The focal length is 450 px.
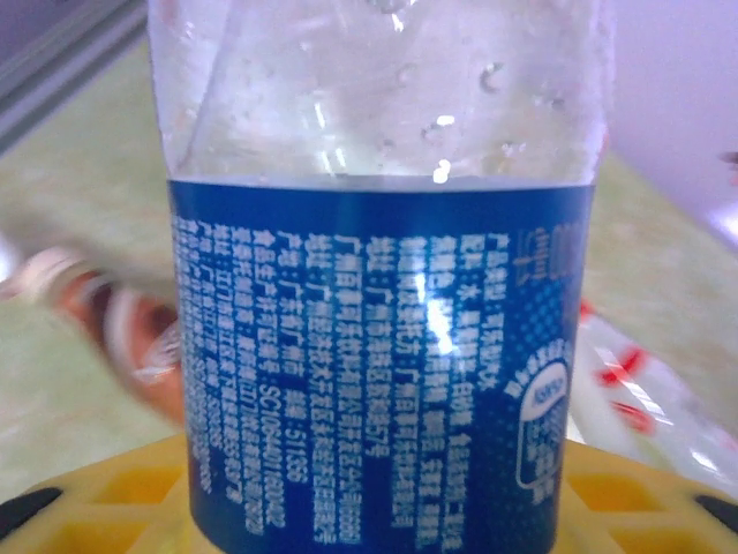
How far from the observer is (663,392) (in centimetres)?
37.0

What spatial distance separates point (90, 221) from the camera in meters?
0.292

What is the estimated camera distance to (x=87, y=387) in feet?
0.872

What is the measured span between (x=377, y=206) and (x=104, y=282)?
0.278 meters

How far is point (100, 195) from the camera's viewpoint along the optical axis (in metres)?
0.299

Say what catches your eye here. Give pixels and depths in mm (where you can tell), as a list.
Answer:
- blue label (381, 381): 48 mm
- white oval badge (542, 421): 53 mm
- clear bottle (381, 92)

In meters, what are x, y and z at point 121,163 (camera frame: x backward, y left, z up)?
(-0.309, 0.170, 0.078)

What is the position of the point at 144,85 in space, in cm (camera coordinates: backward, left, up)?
(-33.1, 16.5, 14.0)

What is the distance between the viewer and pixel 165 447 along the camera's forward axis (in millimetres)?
73

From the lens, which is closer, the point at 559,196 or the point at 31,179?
the point at 559,196

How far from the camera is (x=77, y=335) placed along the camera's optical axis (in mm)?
271

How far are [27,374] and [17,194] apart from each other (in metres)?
0.113

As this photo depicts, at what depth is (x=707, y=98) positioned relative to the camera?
1.453 feet

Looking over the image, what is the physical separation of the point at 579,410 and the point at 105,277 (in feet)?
1.102

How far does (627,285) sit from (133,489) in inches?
19.49

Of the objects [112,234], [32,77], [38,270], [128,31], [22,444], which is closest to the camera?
[22,444]

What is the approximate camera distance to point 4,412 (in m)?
0.248

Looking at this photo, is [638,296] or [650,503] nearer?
[650,503]
